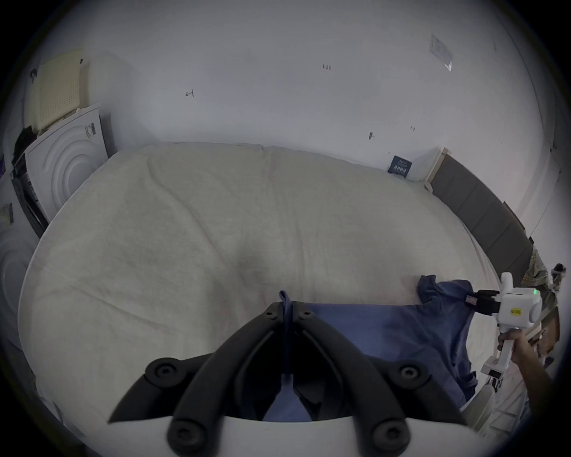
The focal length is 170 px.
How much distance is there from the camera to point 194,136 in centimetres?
74.3

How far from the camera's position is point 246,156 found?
633mm

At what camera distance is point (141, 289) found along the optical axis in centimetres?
21.5

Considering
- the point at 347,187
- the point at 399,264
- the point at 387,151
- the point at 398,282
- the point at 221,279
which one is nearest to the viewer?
the point at 221,279

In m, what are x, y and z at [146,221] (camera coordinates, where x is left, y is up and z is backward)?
(0.331, 0.018, -0.313)

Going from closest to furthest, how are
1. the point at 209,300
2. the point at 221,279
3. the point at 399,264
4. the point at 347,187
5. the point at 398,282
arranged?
the point at 209,300, the point at 221,279, the point at 398,282, the point at 399,264, the point at 347,187

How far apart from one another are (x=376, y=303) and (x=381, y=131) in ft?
3.041

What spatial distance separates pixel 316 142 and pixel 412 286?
2.621 ft

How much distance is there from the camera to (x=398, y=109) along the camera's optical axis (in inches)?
25.78

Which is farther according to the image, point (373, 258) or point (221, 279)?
point (373, 258)

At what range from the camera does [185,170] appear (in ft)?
1.601

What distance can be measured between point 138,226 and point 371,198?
73.0cm

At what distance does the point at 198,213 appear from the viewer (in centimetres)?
36.4

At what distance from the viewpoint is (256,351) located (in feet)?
0.202

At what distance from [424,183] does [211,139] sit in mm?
1407

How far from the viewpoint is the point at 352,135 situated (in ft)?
2.605

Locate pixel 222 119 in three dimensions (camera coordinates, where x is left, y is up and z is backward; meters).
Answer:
(0.318, 0.553, -0.704)

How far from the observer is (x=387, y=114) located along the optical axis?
0.689m

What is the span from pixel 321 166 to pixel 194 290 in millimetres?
661

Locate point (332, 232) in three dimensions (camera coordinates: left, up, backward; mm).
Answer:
(-115, -9, -405)

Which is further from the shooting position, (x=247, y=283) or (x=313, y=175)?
(x=313, y=175)

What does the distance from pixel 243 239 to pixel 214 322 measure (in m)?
0.173

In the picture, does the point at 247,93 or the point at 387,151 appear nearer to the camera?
the point at 247,93
